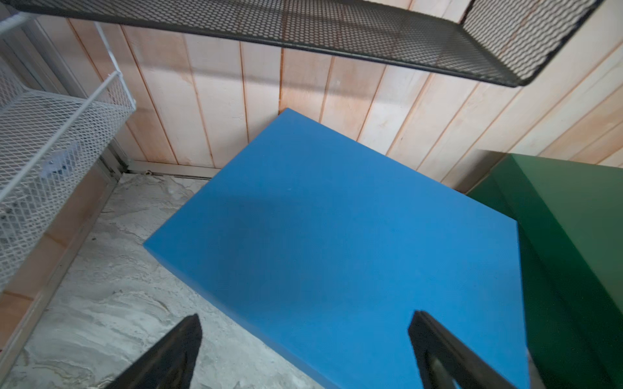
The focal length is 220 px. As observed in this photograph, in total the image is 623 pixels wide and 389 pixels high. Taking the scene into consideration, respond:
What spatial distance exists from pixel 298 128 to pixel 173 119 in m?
0.206

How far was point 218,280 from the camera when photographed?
18.5cm

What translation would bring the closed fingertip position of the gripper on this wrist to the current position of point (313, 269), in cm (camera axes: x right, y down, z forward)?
(0.6, 1.1, 10.5)

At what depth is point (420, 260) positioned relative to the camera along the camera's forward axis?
0.717 ft

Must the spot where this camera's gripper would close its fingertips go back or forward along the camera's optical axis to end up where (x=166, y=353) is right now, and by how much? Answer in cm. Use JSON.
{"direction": "back", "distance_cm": 2.4}

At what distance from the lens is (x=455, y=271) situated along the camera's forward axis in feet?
0.712

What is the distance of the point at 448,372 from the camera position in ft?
0.235

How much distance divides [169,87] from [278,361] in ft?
1.205

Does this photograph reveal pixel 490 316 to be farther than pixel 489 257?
No

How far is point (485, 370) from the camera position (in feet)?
0.205

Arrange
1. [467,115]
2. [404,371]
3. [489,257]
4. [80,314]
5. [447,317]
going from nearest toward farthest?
1. [404,371]
2. [447,317]
3. [489,257]
4. [80,314]
5. [467,115]

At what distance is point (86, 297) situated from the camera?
0.266 metres

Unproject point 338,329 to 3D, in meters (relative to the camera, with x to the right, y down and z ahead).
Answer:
(0.026, 0.100, 0.177)

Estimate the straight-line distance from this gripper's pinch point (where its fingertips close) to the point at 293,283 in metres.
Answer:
0.099

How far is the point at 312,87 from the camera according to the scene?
12.17 inches

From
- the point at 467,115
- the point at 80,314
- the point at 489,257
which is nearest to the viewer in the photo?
the point at 489,257

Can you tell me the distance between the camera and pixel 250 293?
183 millimetres

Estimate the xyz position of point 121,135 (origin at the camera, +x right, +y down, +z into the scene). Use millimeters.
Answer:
(-312, -100, 368)

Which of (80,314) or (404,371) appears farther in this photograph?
(80,314)

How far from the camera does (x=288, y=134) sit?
0.295 m

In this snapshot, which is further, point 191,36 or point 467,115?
point 467,115

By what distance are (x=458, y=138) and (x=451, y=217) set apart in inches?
7.52

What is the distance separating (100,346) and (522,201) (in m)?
0.582

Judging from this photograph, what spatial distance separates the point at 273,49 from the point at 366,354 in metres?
0.320

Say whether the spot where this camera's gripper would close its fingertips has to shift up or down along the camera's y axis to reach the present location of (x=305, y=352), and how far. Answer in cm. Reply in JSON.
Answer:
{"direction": "down", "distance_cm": 5.9}

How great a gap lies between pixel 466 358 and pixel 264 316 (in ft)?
0.472

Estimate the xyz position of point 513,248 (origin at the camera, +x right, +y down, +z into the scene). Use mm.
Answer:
(231, 52, 244)
